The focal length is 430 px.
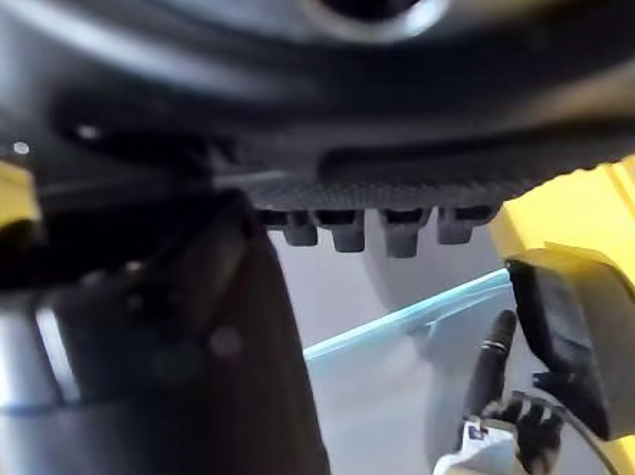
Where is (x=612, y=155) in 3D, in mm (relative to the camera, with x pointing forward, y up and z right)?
(63, 12, 43)

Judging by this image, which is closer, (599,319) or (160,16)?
(160,16)

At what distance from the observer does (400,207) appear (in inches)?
3.35

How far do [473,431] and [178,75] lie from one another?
0.343m

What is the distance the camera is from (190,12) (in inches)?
1.93

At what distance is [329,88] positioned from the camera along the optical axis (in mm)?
52

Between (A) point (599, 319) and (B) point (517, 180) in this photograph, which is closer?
(B) point (517, 180)

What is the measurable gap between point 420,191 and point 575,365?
32.1 cm

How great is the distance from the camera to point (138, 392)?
0.048 m

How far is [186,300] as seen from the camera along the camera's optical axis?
2.01 inches

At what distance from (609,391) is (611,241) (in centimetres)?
10.6

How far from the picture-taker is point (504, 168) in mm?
63

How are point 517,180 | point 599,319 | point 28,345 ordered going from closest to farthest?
1. point 28,345
2. point 517,180
3. point 599,319

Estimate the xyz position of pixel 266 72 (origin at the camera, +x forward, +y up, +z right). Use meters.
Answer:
(0.051, 0.018, -0.006)

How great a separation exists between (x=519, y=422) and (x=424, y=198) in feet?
1.064

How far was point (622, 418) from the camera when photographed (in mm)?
289

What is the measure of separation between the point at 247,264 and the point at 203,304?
0.010 m

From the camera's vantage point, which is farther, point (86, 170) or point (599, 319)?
point (599, 319)

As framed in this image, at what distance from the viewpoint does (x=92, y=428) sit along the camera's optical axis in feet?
0.156

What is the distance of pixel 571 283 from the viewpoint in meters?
0.306

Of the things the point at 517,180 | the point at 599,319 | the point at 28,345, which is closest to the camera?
the point at 28,345

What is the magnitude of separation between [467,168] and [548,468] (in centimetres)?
35.3

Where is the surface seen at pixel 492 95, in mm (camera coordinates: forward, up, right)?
(53, 17, 21)
